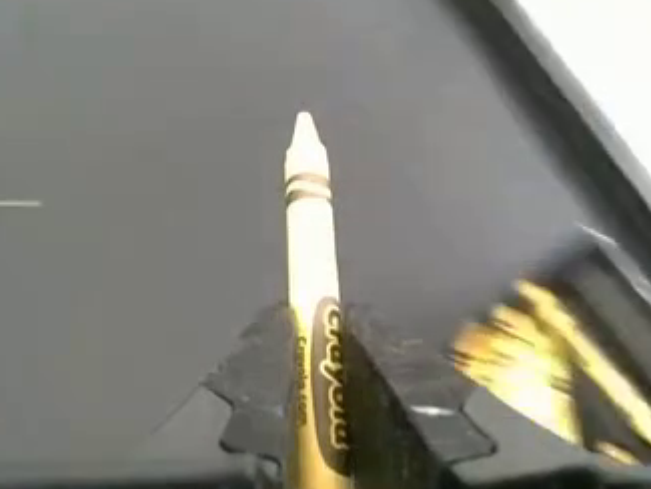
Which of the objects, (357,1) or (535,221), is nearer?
(535,221)

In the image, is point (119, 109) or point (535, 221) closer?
point (119, 109)

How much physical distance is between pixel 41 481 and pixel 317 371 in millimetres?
66

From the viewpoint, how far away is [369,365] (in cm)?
8.4

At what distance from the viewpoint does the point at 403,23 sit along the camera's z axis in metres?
0.405

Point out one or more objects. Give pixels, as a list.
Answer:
- yellow crayon (311, 355)

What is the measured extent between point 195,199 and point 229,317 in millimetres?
58

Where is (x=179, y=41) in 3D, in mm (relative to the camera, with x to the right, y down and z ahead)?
(-77, -106, 333)

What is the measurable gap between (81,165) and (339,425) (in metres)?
0.226

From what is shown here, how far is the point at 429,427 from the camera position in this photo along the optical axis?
2.58 inches

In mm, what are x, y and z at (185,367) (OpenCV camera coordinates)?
(-57, 49, 258)

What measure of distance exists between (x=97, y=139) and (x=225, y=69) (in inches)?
3.24

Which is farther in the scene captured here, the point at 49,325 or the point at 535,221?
the point at 535,221

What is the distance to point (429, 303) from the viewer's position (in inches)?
12.46

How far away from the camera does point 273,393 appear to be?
2.90 inches

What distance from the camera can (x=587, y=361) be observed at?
1.034 ft

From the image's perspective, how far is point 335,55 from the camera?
0.371m

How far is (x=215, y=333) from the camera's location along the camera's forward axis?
0.269 meters
